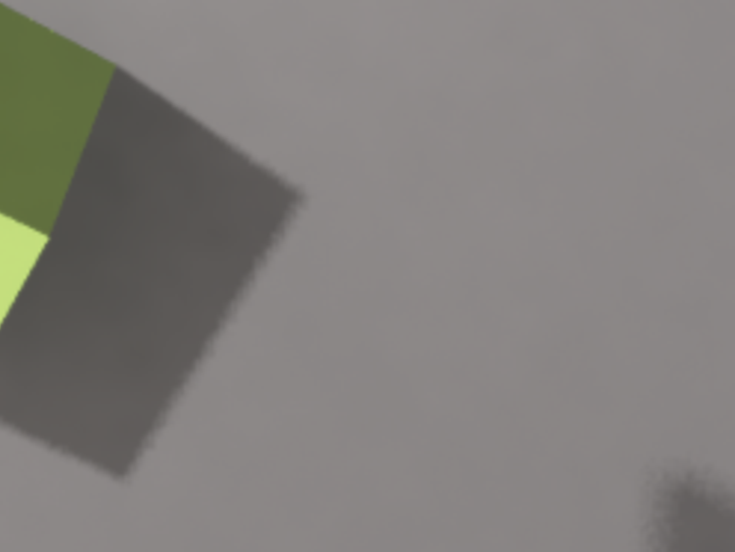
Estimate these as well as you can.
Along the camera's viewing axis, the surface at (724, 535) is 26.5 centimetres out.
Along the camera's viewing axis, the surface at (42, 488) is 26.5 centimetres out.
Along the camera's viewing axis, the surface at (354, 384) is 25.4 centimetres out.
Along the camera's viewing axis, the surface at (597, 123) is 23.3 centimetres out.
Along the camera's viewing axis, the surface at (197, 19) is 22.8 centimetres out.
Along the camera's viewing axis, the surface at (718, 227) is 24.0 centimetres out.
